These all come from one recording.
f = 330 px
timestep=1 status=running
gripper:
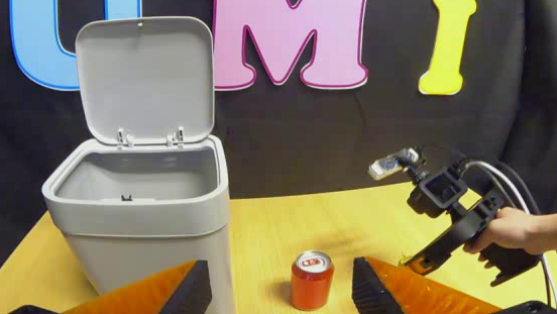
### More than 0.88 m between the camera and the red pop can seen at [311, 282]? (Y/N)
N

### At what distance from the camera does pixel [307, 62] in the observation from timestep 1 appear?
About 0.603 m

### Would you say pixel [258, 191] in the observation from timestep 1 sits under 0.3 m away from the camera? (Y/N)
N

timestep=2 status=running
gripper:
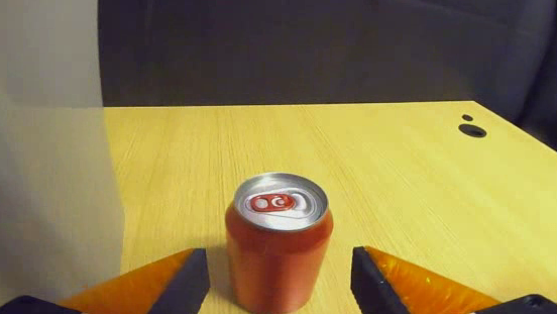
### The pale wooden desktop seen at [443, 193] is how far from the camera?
About 0.357 m

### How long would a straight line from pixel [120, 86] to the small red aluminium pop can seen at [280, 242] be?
About 0.408 m

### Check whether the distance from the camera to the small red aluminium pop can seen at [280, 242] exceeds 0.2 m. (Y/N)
N

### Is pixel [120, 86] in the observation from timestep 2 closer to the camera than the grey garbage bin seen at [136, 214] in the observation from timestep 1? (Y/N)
N

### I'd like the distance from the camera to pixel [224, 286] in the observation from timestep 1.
About 0.374 m

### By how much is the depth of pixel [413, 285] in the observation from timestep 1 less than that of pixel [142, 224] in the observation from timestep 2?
0.173 m

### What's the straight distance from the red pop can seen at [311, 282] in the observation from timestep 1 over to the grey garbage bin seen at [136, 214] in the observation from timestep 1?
About 0.271 m

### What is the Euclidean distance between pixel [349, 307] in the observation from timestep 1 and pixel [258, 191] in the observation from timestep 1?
About 0.388 m

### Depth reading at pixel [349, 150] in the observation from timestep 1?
About 0.742 m

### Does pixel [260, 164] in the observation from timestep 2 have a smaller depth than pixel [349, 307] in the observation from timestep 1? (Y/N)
Y

